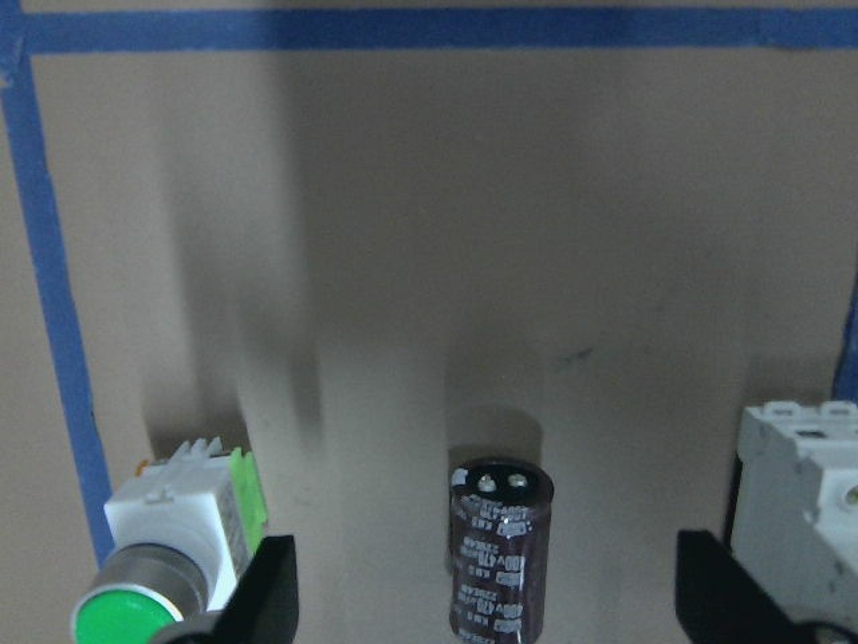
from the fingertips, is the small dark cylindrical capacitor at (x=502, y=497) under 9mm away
no
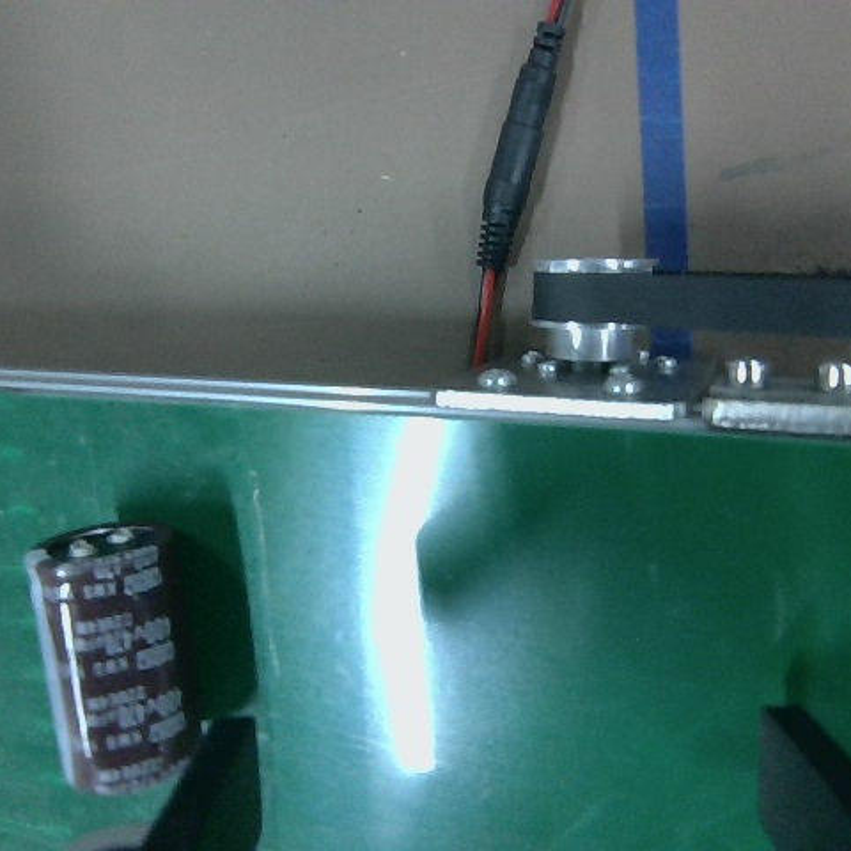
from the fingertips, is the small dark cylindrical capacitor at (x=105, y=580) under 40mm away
no
